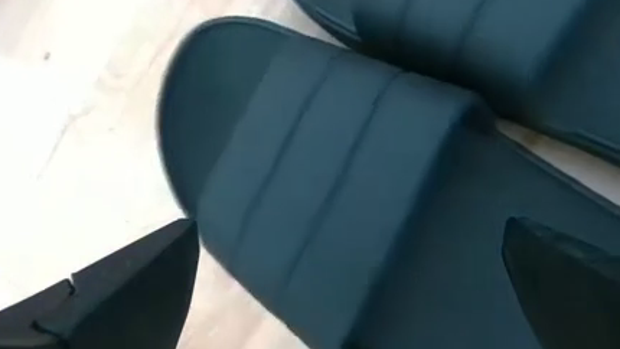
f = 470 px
Bucketing x into two bins where bin 0 is the right half, which does the black slide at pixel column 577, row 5 fall in, column 0 or column 1? Answer: Column 0.
Which way should the camera turn, left or right, for the black slide to leave the frame before whatever is at the centre of the current view does? Answer: Left.
